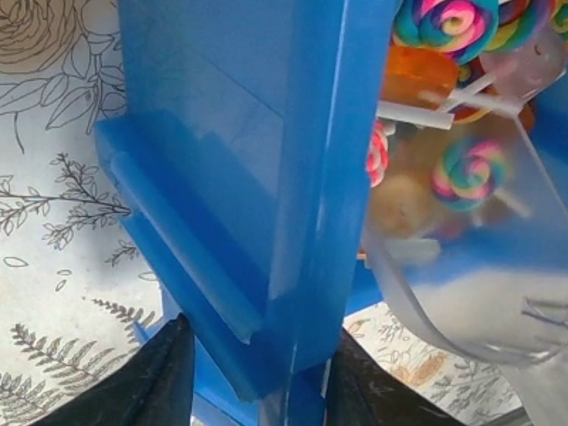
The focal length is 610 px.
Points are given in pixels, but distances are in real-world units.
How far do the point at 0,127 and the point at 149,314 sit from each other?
0.327ft

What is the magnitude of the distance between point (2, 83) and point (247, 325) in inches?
4.03

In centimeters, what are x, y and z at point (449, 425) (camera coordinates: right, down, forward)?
(2.2, 2.9, 8.1)

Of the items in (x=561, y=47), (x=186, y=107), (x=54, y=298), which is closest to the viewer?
(x=186, y=107)

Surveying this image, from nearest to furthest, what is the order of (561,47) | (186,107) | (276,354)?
(276,354)
(186,107)
(561,47)

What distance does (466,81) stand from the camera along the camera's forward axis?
17.5 cm

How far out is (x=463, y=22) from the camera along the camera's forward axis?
0.14 metres

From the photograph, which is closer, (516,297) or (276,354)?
(276,354)

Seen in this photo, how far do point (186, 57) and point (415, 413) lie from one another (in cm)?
8.7

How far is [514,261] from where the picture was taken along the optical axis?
0.19 meters

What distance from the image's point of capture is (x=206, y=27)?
119mm

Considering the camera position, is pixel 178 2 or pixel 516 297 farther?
pixel 516 297

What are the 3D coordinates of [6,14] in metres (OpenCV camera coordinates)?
(-0.071, -0.051, 0.157)

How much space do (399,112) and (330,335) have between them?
0.07 metres

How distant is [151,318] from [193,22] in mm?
149

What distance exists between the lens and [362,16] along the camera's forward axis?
0.252 feet

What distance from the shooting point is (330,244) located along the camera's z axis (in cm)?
9.6

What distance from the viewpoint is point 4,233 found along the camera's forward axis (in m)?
0.19

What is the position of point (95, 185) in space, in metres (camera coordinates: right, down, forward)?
(-0.061, -0.009, 0.198)

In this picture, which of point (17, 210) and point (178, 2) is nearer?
point (178, 2)

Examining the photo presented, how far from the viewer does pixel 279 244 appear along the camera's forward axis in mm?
100

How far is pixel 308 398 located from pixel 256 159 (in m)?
0.05

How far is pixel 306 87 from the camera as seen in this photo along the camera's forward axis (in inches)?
3.26
